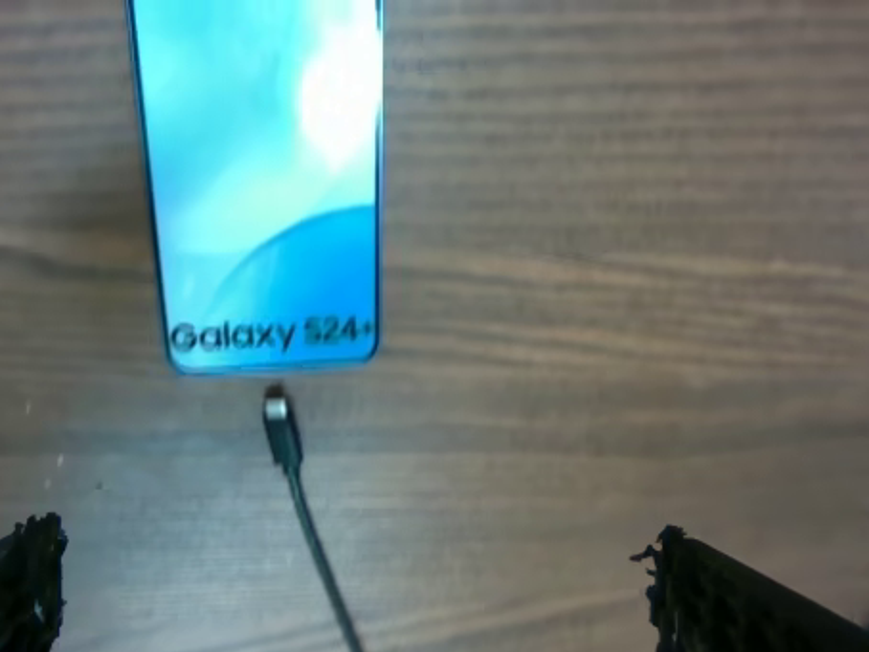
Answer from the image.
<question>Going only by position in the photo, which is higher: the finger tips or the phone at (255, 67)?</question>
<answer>the phone at (255, 67)</answer>
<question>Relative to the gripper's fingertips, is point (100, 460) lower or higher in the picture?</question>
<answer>higher</answer>
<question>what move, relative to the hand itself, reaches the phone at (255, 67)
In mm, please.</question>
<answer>33 to the left, 65 up, 136 forward</answer>
